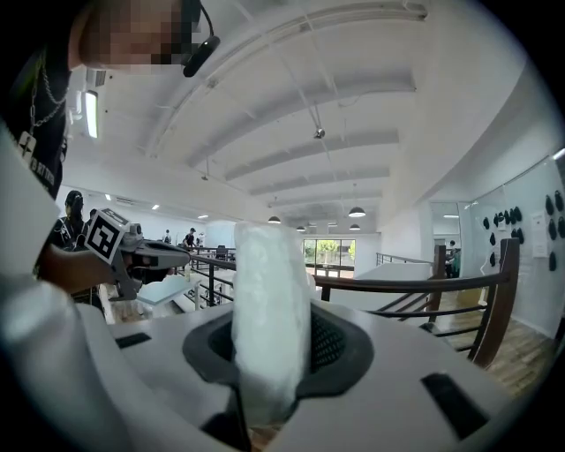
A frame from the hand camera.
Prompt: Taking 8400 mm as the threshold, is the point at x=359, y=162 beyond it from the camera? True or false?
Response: False.

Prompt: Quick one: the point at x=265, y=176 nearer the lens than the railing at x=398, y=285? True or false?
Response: False.

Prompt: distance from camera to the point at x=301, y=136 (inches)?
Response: It's about 109.5 in away.

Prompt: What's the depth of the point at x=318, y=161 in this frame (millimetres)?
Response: Somewhere near 3701 mm.

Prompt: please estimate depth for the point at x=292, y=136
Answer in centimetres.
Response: 279.6 cm.

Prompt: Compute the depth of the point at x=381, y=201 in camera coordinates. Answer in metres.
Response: Maybe 4.955 m.

